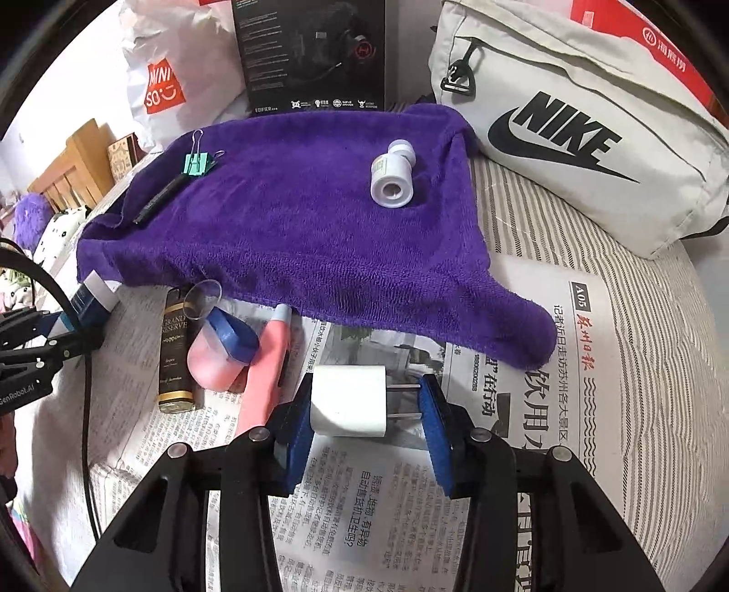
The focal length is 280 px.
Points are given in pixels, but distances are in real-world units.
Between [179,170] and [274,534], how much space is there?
0.358m

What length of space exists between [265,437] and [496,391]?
105mm

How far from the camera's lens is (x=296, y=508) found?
0.094 metres

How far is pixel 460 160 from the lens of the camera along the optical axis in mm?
173

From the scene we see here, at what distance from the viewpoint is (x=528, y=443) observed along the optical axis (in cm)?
10.5

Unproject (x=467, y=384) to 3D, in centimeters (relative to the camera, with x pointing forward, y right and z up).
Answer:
(12.5, 4.6, -3.6)

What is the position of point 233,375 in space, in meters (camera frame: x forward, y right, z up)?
(0.116, -0.063, -0.030)

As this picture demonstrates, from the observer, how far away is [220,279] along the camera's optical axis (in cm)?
13.7

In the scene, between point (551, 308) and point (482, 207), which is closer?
point (551, 308)

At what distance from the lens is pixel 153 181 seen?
218 mm

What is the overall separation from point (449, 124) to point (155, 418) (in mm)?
308

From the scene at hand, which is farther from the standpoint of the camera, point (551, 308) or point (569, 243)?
point (569, 243)

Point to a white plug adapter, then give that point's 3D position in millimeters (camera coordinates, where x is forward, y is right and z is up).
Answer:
(349, 400), at (99, -7, -33)

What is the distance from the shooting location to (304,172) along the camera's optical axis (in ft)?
0.719

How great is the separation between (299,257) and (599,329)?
17.5 centimetres

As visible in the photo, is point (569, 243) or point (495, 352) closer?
point (495, 352)

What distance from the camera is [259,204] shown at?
19.7 centimetres

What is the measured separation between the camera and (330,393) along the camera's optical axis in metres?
0.100
